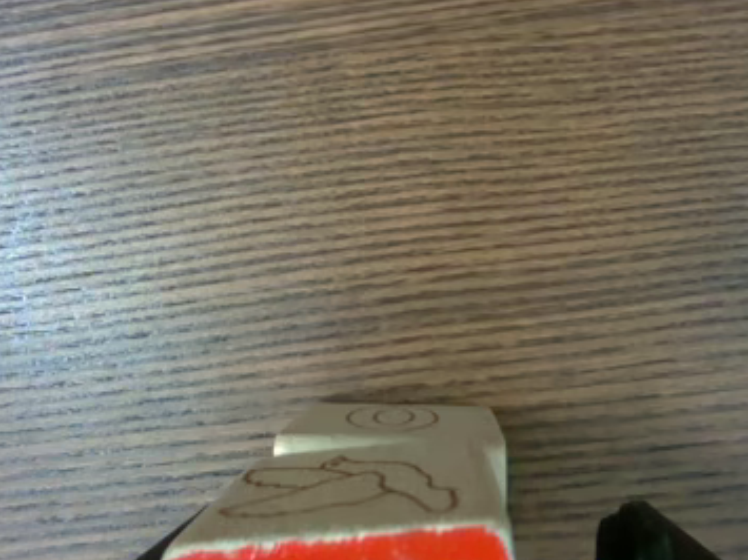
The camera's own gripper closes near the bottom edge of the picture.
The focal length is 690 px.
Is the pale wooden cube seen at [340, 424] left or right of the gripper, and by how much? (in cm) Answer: left 1.3
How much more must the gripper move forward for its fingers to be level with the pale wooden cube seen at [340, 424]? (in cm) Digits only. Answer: 1.0
